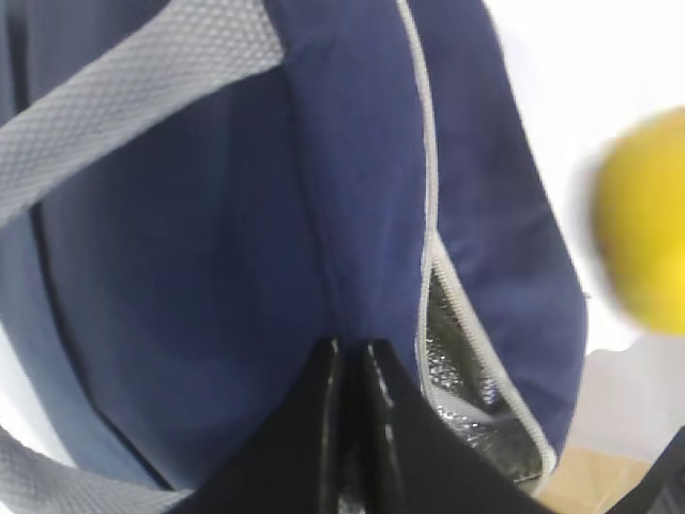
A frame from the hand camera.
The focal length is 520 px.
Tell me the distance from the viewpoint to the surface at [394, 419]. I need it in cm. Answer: roughly 8.4 cm
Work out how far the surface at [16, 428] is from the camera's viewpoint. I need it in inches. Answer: roughly 9.0 in
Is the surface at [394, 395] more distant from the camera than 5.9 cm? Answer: yes
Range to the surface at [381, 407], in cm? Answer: roughly 8.8 cm
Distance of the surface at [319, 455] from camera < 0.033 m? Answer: no
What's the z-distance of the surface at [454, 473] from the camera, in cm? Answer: roughly 6.9 cm
